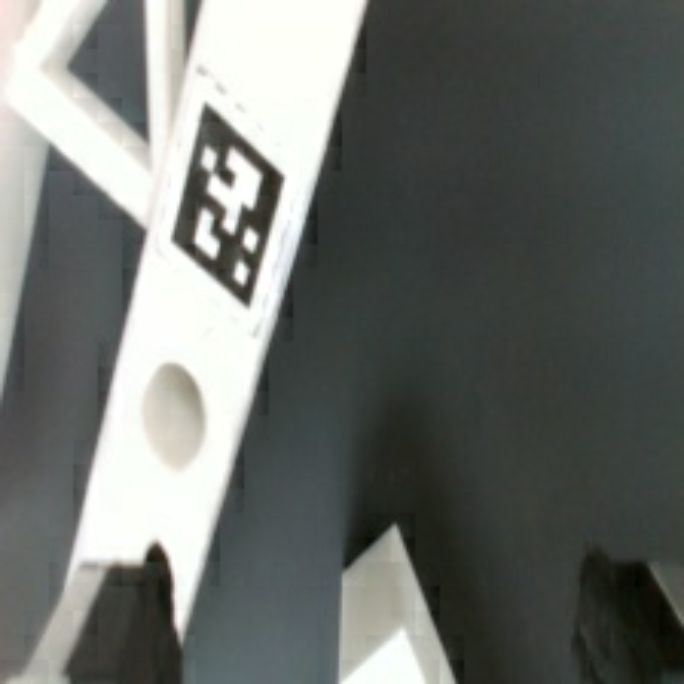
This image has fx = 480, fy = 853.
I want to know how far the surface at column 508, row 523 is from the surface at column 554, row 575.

1.8 centimetres.

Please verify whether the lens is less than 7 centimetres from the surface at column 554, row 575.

No.

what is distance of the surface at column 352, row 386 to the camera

14.9 centimetres.

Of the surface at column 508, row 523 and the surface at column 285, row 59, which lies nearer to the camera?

The surface at column 285, row 59.

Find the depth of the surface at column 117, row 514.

12.3 centimetres.

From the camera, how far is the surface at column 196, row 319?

11.5 centimetres.

